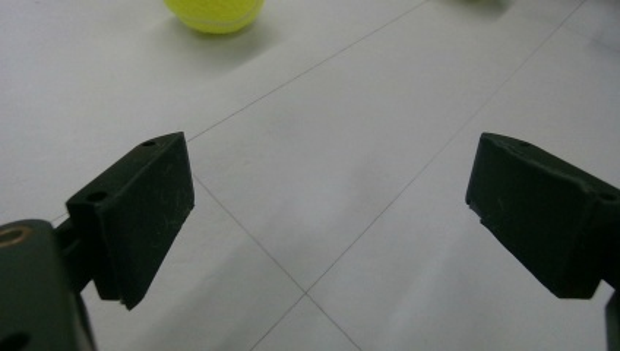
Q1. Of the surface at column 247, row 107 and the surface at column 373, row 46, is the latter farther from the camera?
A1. yes

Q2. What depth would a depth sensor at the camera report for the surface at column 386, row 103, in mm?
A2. 188mm

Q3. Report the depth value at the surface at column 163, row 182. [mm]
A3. 81mm

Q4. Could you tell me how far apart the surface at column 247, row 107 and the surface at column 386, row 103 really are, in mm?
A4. 81mm

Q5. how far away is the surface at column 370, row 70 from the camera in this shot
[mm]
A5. 203mm

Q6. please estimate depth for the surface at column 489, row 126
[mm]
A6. 185mm

